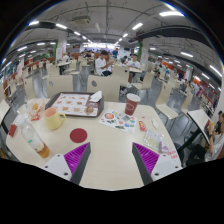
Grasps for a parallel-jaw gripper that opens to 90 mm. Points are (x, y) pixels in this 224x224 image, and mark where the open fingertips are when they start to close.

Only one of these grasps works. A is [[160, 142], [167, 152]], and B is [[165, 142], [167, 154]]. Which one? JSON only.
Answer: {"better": "B", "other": "too_narrow"}

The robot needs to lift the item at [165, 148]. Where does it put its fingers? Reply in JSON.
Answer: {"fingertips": [[158, 151], [170, 152]]}

